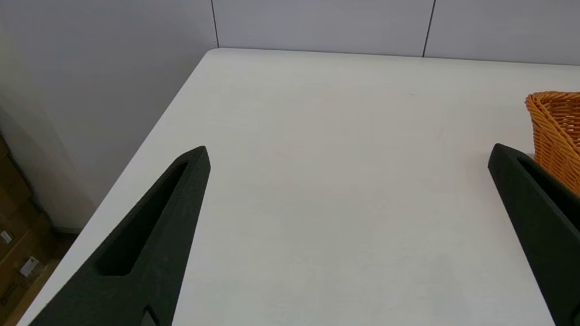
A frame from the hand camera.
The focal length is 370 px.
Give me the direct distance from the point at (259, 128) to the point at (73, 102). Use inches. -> Approximately 20.9 in.
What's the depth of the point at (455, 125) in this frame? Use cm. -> Approximately 51.7 cm.
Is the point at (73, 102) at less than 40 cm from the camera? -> No.
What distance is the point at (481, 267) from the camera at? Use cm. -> Approximately 33.3 cm.
